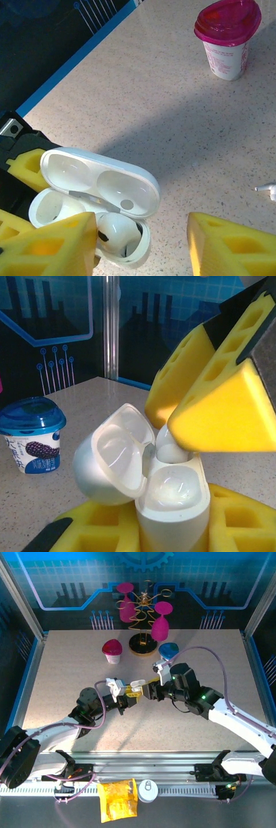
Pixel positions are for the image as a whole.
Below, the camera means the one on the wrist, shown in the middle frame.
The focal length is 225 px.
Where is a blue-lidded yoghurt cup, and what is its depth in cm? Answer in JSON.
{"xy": [29, 434], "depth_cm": 32.8}
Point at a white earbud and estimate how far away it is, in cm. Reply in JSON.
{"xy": [169, 448], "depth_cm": 8.5}
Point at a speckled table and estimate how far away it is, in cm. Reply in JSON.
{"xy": [22, 506], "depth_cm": 32.2}
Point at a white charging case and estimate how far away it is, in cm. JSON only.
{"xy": [172, 506], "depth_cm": 5.8}
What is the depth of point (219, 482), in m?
0.412
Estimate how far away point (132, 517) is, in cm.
6.4
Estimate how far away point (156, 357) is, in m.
0.787
